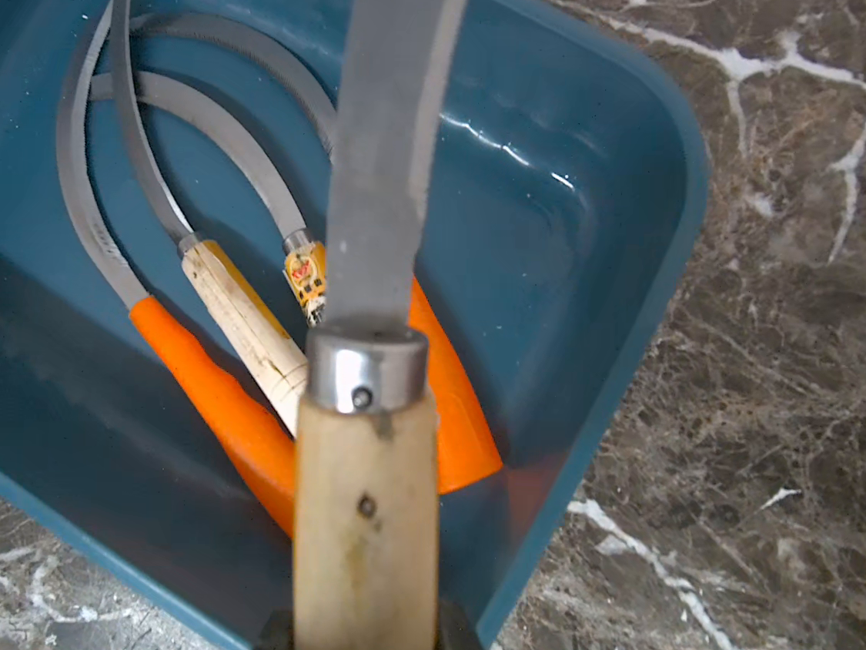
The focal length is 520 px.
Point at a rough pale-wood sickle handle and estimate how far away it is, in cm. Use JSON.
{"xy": [365, 574], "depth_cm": 6.7}
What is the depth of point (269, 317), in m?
0.23
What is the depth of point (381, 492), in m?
0.07
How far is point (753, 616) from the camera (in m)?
0.23
